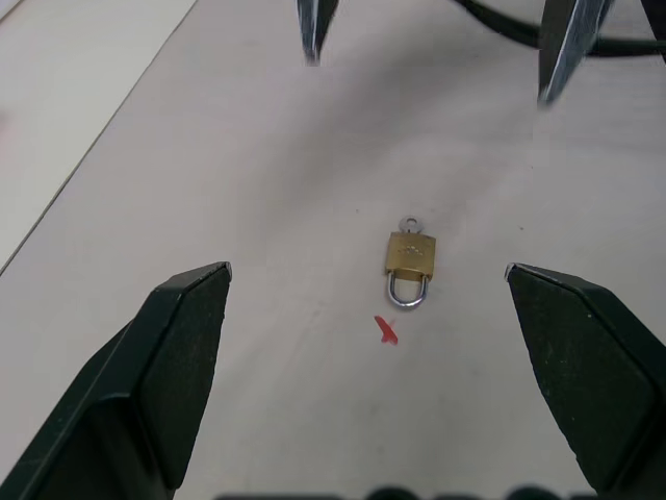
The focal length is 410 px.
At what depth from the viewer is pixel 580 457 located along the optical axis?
0.074 metres

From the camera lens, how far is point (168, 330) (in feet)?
0.218

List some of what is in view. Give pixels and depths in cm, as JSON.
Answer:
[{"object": "tiny red scrap", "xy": [386, 330], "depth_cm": 18.3}, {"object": "key", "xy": [411, 224], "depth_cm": 21.4}, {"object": "brass padlock", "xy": [411, 256], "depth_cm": 19.8}]

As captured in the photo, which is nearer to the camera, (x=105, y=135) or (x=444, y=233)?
(x=444, y=233)

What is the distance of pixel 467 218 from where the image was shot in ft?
0.697

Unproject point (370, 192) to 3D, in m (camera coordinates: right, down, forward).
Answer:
(0.021, -0.033, 0.226)

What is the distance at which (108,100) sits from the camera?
11.44 inches

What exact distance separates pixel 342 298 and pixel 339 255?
2.3 centimetres

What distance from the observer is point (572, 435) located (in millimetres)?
77

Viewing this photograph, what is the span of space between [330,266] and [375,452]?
0.089 meters

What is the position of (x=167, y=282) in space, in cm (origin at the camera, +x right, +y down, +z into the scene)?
(-3.2, 0.6, 8.0)

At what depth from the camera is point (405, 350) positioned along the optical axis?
17.5 centimetres

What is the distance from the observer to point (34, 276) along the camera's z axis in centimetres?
21.6

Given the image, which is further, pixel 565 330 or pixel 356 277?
pixel 356 277

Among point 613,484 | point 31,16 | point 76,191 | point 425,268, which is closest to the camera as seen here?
point 613,484

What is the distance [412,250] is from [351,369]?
0.212 feet

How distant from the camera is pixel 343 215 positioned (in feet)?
0.720

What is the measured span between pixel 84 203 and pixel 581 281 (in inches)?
10.08
